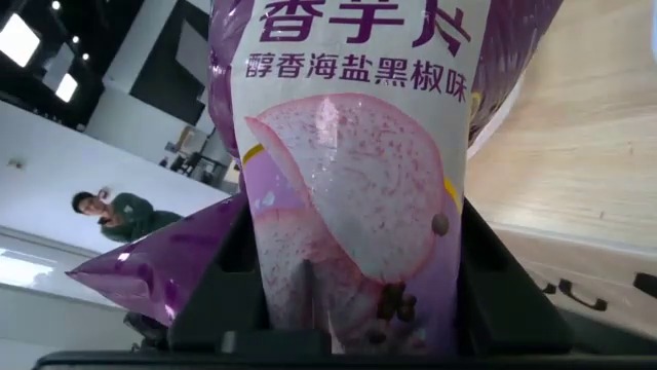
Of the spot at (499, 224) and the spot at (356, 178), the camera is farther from the spot at (499, 224).
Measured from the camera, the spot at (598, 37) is 29.4 cm away.
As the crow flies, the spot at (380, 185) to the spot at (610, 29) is 35.1 cm.
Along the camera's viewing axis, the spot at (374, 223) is 7.1 cm out.
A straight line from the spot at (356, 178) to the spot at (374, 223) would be 1.0 cm long.
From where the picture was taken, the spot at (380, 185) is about 7.1 cm away.
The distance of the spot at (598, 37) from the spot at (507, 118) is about 9.8 cm.
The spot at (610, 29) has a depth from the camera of 28.9 cm.
